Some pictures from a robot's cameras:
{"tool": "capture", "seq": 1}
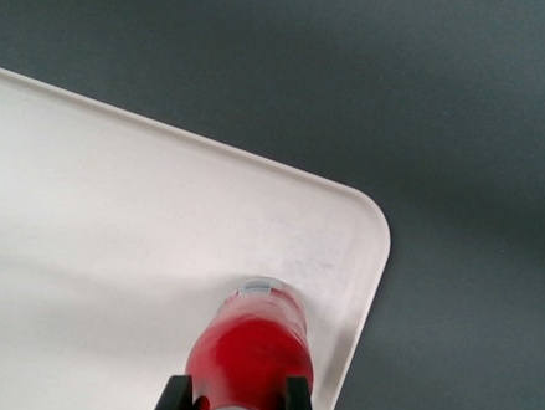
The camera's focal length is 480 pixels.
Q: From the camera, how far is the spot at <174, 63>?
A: It's roughly 309 millimetres from the lens.
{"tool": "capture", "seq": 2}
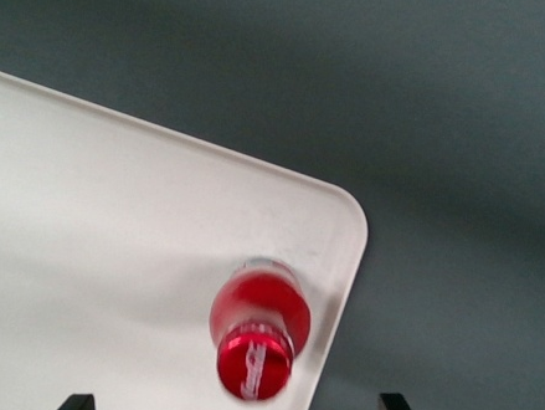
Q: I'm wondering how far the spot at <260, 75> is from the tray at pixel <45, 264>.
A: Just about 208 millimetres.
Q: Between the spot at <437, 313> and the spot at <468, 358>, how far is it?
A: About 42 millimetres, straight-line.
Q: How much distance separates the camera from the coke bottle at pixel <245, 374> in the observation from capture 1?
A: Approximately 148 millimetres.
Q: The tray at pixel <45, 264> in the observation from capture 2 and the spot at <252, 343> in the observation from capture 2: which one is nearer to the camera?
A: The spot at <252, 343> in the observation from capture 2, it seems.
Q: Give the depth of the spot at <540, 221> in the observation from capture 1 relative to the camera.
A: About 312 millimetres from the camera.
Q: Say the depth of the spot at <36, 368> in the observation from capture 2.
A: Somewhere near 339 millimetres.
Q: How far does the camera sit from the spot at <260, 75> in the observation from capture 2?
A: That's 354 millimetres.
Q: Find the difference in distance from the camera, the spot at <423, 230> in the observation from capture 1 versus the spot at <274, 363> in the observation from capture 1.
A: 151 millimetres more distance.
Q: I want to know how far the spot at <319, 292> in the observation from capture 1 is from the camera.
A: 305 millimetres, roughly.
